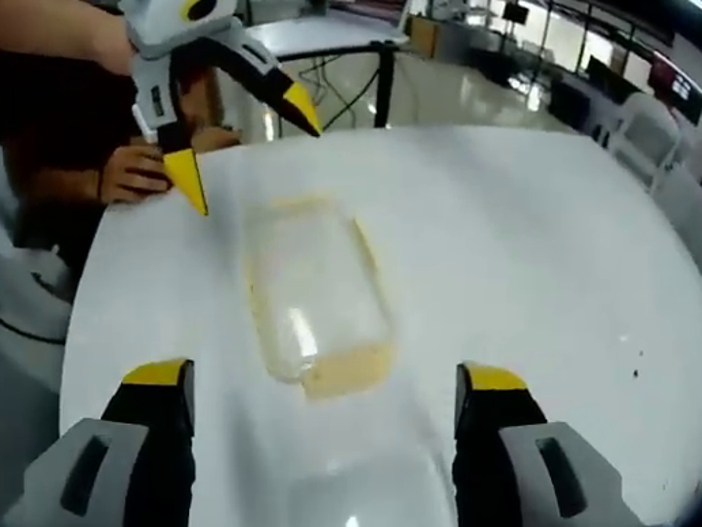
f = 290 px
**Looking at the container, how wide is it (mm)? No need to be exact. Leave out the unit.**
114

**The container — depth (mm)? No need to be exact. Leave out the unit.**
240

